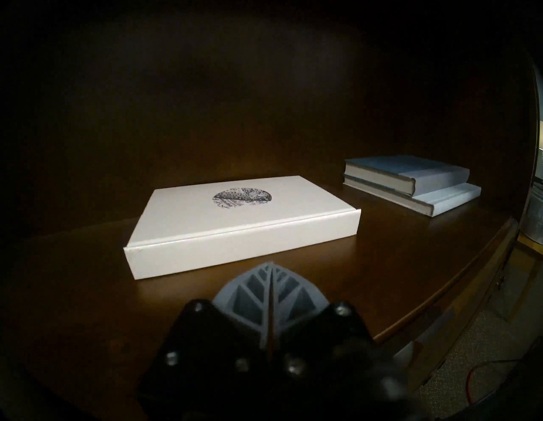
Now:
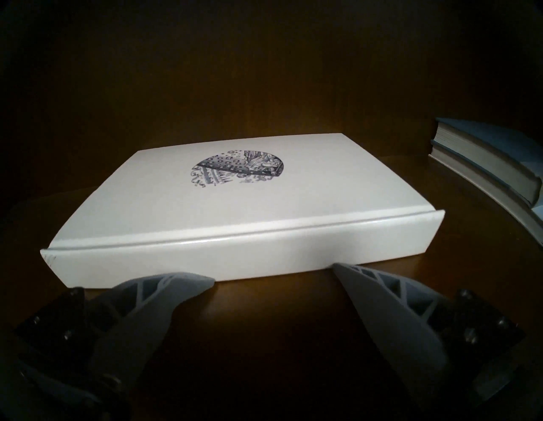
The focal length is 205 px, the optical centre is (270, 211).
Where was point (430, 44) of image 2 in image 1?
[338, 114]
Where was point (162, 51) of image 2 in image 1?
[177, 121]
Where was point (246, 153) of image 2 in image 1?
[243, 189]
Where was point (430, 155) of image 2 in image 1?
[344, 183]
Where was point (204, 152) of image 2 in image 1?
[213, 189]
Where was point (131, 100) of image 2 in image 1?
[149, 152]
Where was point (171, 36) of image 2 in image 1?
[184, 112]
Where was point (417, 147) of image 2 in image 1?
[334, 180]
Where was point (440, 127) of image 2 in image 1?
[347, 165]
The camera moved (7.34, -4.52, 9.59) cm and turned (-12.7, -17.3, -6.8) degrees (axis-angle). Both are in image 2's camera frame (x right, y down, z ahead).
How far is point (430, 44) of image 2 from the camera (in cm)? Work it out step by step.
In image 1: (338, 114)
Lens distortion: too large to triangulate
Estimated depth ≈ 17.7 cm
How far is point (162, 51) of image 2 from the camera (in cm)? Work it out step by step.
In image 1: (177, 121)
Lens distortion: too large to triangulate
Estimated depth ≈ 16.7 cm
